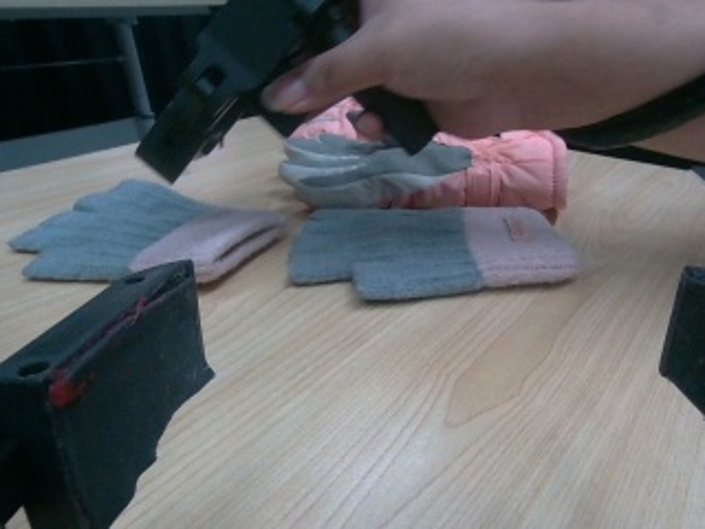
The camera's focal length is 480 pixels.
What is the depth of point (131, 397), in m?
0.070
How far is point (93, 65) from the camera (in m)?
1.696
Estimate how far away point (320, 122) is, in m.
0.458
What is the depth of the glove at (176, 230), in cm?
31.0
